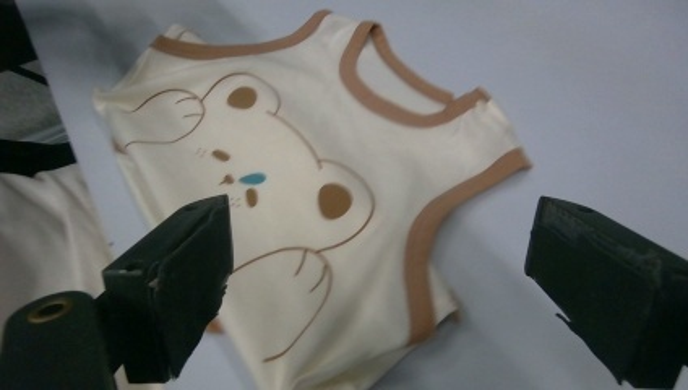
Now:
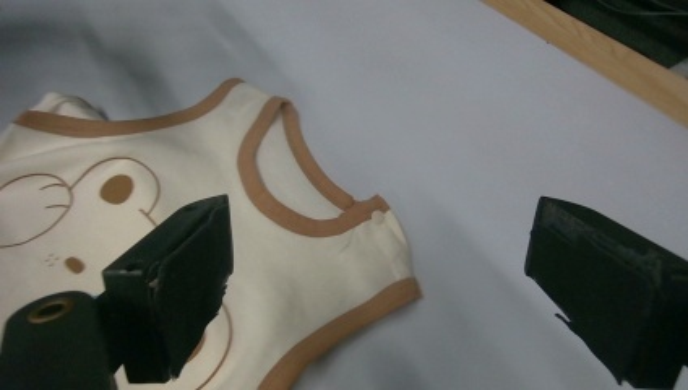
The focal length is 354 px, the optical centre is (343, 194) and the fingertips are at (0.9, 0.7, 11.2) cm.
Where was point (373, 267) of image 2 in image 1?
[484, 144]
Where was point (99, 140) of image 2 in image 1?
[219, 61]
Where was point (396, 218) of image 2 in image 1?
[498, 105]
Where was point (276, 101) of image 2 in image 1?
[365, 26]
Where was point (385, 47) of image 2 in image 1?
out of view
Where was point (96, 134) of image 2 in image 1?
[215, 56]
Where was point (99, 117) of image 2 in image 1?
[216, 43]
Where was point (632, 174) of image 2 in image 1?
out of view
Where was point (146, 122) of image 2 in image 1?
[256, 47]
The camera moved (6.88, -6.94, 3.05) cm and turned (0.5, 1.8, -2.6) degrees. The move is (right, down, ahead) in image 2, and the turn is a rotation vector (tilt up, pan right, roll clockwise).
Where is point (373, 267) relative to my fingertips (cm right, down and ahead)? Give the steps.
Same point in image 1: (484, 144)
Lens distortion: small
Corrected for the turn = (484, 144) rotated by (-0.5, -1.8, 2.6) degrees = (473, 154)
Disparity in y = 154 - 267 = -113 px
Pixels from centre = 154 - 194 = -40 px
Depth = (focal length × move down - pixels from centre × move ahead) / disparity = (354 × (-6.94) - (-40) × 3.05) / (-113) = (-2456.76 - (-122)) / (-113) = -2334.76 / (-113) = 20.7 cm
Right of the camera = (x - centre x) × depth / focal length = (373 - 343) × 20.7 / 354 = 1.8 cm
Down from the camera = (y - centre y) × depth / focal length = (267 - 194) × 20.7 / 354 = 4.3 cm
From the fingertips = (right, down, depth) - fingertips = (1.8, 4.3, 20.7) - (0.9, 0.7, 11.2) = (0.9, 3.6, 9.5) cm
Between the fingers? no
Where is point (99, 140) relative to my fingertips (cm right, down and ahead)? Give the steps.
Same point in image 1: (219, 61)
Lens distortion: small
Corrected for the turn = (219, 61) rotated by (-0.5, -1.8, 2.6) degrees = (213, 57)
Disparity in x = 213 - 99 = 114 px
Pixels from centre = 213 - 343 = -130 px
Depth = (focal length × move right - pixels from centre × move ahead) / disparity = (354 × 6.88 - (-130) × 3.05) / 114 = (2435.52 - (-396.5)) / 114 = 2832.02 / 114 = 24.8 cm
Right of the camera = (x - centre x) × depth / focal length = (99 - 343) × 24.8 / 354 = -17.1 cm
Down from the camera = (y - centre y) × depth / focal length = (140 - 194) × 24.8 / 354 = -3.8 cm
From the fingertips = (right, down, depth) - fingertips = (-17.1, -3.8, 24.8) - (0.9, 0.7, 11.2) = (-18.0, -4.5, 13.6) cm
Between the fingers? no
